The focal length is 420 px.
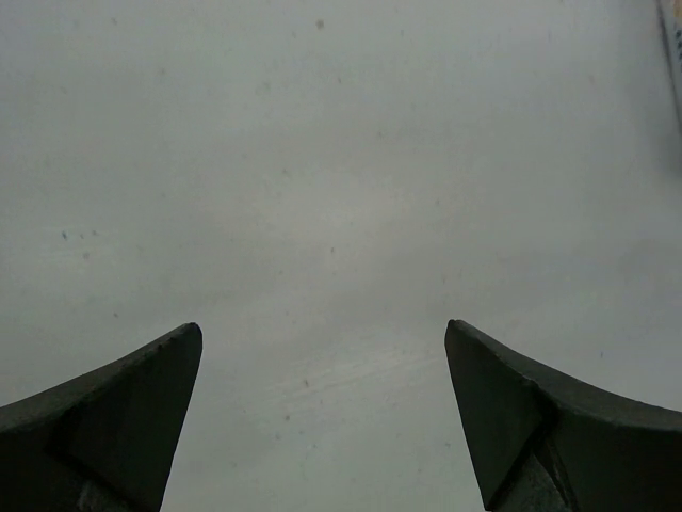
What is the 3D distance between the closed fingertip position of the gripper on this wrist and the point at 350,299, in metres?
0.185

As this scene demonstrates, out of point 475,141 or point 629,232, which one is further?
point 629,232

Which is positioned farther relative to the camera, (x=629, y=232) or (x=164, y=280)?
(x=629, y=232)

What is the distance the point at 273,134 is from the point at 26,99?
165 mm

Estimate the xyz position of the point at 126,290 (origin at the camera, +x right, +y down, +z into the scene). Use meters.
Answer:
(-0.155, 0.022, 0.289)

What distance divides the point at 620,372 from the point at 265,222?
0.371 metres

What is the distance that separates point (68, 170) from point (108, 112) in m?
0.048

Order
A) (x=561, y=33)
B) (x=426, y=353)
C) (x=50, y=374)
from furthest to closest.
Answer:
(x=561, y=33) → (x=426, y=353) → (x=50, y=374)

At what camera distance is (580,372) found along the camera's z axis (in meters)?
0.393

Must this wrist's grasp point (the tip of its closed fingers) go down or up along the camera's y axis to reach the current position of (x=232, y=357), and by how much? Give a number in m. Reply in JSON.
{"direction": "down", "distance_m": 0.049}

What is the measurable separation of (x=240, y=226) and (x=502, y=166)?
0.777 ft

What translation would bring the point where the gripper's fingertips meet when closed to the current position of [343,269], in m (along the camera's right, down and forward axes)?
(0.005, -0.017, 0.184)

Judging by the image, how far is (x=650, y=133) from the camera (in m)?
0.424

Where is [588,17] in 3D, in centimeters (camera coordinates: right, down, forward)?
(23.8, -23.9, 40.6)

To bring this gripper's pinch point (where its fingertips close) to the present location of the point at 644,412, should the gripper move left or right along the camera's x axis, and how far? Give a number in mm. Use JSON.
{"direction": "right", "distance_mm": 61}

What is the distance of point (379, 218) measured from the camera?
1.121ft

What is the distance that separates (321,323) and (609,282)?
290 mm

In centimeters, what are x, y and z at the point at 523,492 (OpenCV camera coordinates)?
(3.8, 5.0, 8.9)

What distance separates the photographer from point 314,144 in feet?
1.078

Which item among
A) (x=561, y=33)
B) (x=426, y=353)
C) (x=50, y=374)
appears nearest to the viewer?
(x=50, y=374)

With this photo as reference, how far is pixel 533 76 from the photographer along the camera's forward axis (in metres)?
0.386

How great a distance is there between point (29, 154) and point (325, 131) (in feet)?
0.676

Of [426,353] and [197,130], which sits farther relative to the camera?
[426,353]

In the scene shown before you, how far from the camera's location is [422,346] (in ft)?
1.145

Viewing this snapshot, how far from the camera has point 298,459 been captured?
0.318 m

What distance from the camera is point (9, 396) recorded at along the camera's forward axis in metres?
0.269

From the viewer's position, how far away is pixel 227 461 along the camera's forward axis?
11.98 inches
